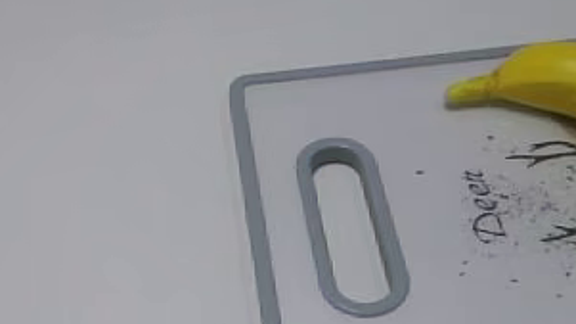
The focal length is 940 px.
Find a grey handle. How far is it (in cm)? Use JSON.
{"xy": [322, 152], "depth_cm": 48.2}
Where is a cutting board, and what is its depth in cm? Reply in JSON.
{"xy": [540, 303], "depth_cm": 41.4}
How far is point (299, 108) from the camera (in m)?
0.503
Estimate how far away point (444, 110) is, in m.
0.495
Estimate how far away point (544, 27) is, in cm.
54.1
